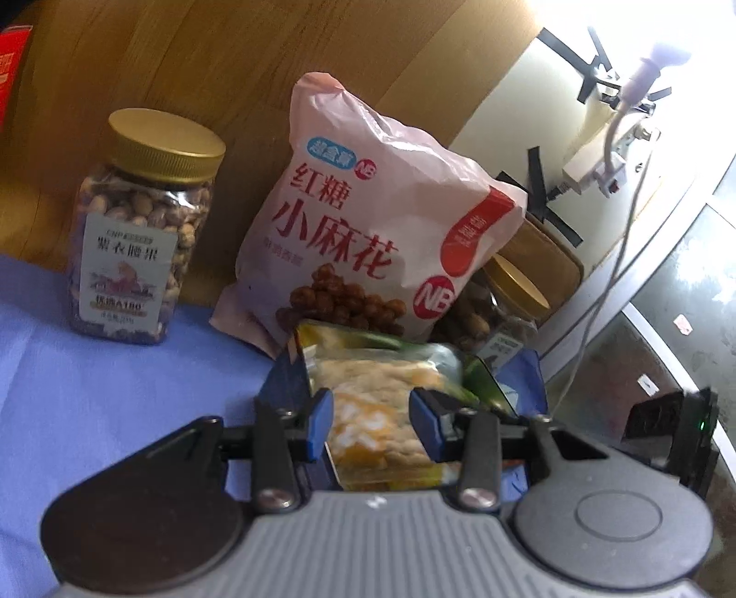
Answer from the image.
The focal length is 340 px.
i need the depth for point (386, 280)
10.7 in or so.

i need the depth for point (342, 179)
8.9 in or so.

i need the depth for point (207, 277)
11.4 in or so.

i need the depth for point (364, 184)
9.0 in or so.

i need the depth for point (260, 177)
10.1 in or so.

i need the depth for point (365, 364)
8.7 in or so.

